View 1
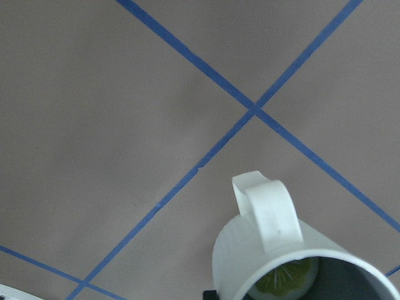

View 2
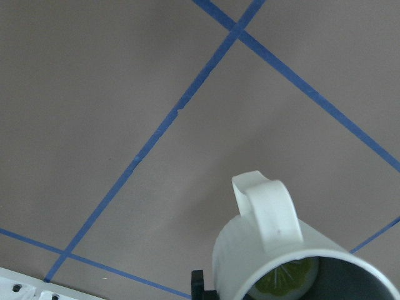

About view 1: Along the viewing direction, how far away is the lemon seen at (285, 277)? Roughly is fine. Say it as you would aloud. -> eight inches
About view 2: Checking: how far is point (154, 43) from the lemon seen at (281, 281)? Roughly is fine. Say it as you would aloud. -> nine inches
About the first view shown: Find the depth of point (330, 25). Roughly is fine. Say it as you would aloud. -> twelve inches
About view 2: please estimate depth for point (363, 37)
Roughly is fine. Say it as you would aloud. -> twelve inches
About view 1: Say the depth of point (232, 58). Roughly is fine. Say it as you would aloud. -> twelve inches
